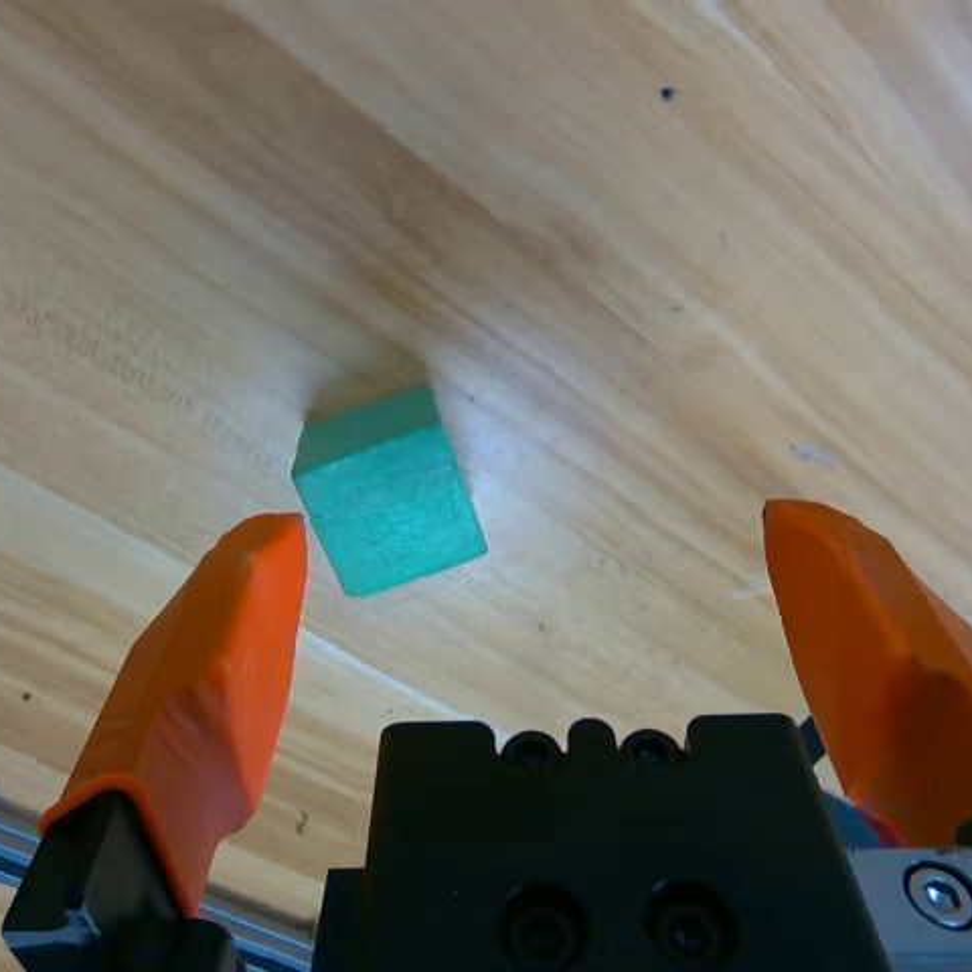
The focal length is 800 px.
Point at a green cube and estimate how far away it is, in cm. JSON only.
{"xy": [375, 470], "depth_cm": 20.1}
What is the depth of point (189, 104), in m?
0.201
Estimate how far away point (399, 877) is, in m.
0.068
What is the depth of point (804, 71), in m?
0.217
